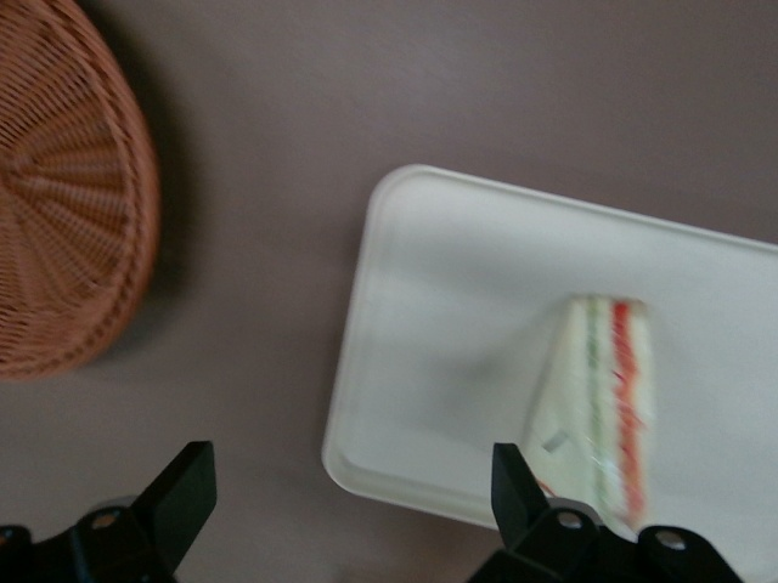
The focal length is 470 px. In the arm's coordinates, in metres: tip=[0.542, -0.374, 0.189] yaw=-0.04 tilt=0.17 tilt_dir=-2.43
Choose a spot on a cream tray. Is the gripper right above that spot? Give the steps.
Cream tray: pixel (461, 292)
Going straight down, the gripper lands at: (405, 299)
Gap right in the image ≈ 0.040 m
Gap up in the image ≈ 0.007 m
Image right, in the arm's axes = (cos(yaw), sin(yaw)) = (cos(-0.04), sin(-0.04)) = (0.999, -0.040)
Image up, in the arm's axes = (-sin(yaw), cos(yaw)) = (0.040, 0.999)
Move = gap right × image right + gap up × image up = 0.040 × (0.999, -0.040) + 0.007 × (0.040, 0.999) = (0.040, 0.005) m
Goal = tip + move = (0.542, -0.374) + (0.040, 0.005) = (0.582, -0.369) m
Distance to move = √(0.040² + 0.005²) = 0.040 m
Lined up (within 0.02 m)? 0.040 ≥ 0.02, so no
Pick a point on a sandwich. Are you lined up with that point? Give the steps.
Sandwich: pixel (601, 401)
Going straight down, the gripper lands at: (405, 299)
Gap right in the image ≈ 0.129 m
Gap up in the image ≈ -0.052 m
Image right, in the arm's axes = (cos(yaw), sin(yaw)) = (cos(-0.04), sin(-0.04)) = (0.999, -0.040)
Image up, in the arm's axes = (-sin(yaw), cos(yaw)) = (0.040, 0.999)
Move = gap right × image right + gap up × image up = 0.129 × (0.999, -0.040) + (-0.052) × (0.040, 0.999) = (0.127, -0.057) m
Goal = tip + move = (0.542, -0.374) + (0.127, -0.057) = (0.669, -0.431) m
Distance to move = √(0.127² + (-0.057)²) = 0.139 m
Lined up (within 0.02 m)? 0.139 ≥ 0.02, so no
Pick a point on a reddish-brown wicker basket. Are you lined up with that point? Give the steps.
Reddish-brown wicker basket: pixel (61, 193)
Going straight down, the gripper lands at: (405, 299)
Gap right in the image ≈ -0.242 m
Gap up in the image ≈ 0.077 m
Image right, in the arm's axes = (cos(yaw), sin(yaw)) = (cos(-0.04), sin(-0.04)) = (0.999, -0.040)
Image up, in the arm's axes = (-sin(yaw), cos(yaw)) = (0.040, 0.999)
Move = gap right × image right + gap up × image up = -0.242 × (0.999, -0.040) + 0.077 × (0.040, 0.999) = (-0.239, 0.087) m
Goal = tip + move = (0.542, -0.374) + (-0.239, 0.087) = (0.303, -0.287) m
Distance to move = √((-0.239)² + 0.087²) = 0.254 m
Lined up (within 0.02 m)? 0.254 ≥ 0.02, so no
